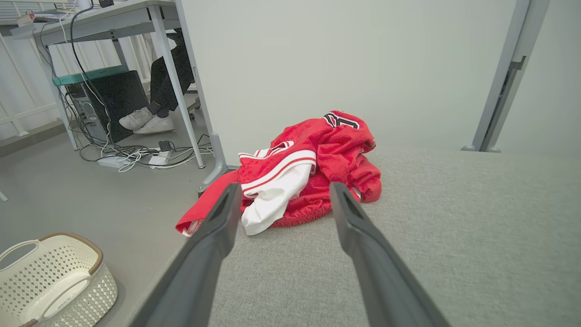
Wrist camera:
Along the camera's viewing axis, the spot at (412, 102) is 70.6 cm out.
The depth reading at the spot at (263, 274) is 23.3 cm.
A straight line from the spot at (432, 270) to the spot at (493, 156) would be 32.5 cm long.
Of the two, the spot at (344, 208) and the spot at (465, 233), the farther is the spot at (465, 233).
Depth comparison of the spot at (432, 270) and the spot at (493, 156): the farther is the spot at (493, 156).
